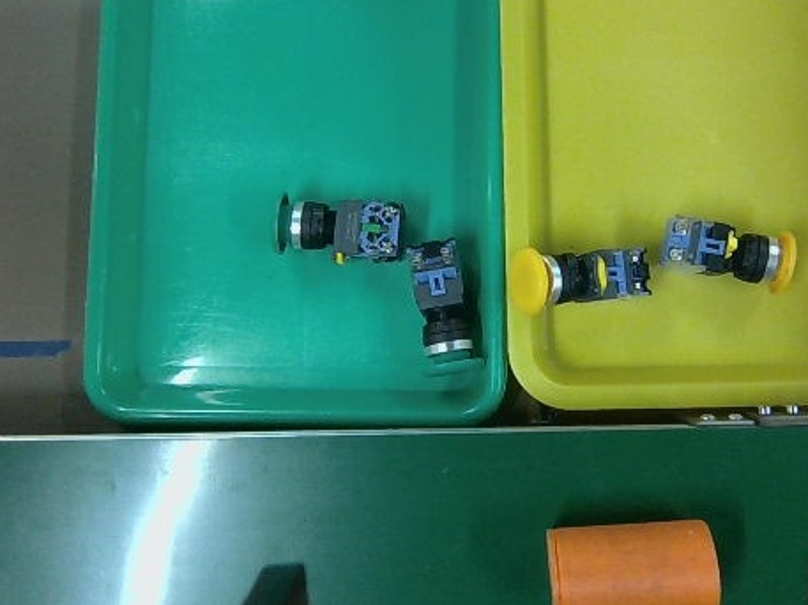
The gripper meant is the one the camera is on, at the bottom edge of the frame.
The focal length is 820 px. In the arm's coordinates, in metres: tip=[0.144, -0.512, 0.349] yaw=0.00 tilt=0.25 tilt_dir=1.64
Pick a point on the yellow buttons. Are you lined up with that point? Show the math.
Yellow buttons: pixel (729, 250)
Where the gripper would land: (527, 462)
Error right in the picture ≈ 0.119 m
Error up in the picture ≈ 0.117 m
Picture right, in the arm's axes = (cos(yaw), sin(yaw)) = (cos(0.00), sin(0.00)) = (1.000, 0.000)
Picture up, in the arm's axes = (-sin(yaw), cos(yaw)) = (0.000, 1.000)
Move = error right × picture right + error up × picture up = 0.119 × (1.000, 0.000) + 0.117 × (0.000, 1.000) = (0.119, 0.117) m
Goal = tip + move = (0.144, -0.512) + (0.119, 0.117) = (0.263, -0.395) m
Length of the move = √(0.119² + 0.117²) = 0.167 m
Lined up (within 0.02 m)? 0.167 ≥ 0.02, so no
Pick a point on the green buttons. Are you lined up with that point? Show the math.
Green buttons: pixel (336, 225)
Where the gripper would land: (527, 462)
Error right in the picture ≈ -0.110 m
Error up in the picture ≈ 0.138 m
Picture right, in the arm's axes = (cos(yaw), sin(yaw)) = (cos(0.00), sin(0.00)) = (1.000, 0.000)
Picture up, in the arm's axes = (-sin(yaw), cos(yaw)) = (0.000, 1.000)
Move = error right × picture right + error up × picture up = -0.110 × (1.000, 0.000) + 0.138 × (0.000, 1.000) = (-0.110, 0.138) m
Goal = tip + move = (0.144, -0.512) + (-0.110, 0.138) = (0.034, -0.374) m
Length of the move = √((-0.110)² + 0.138²) = 0.176 m
Lined up (within 0.02 m)? 0.176 ≥ 0.02, so no
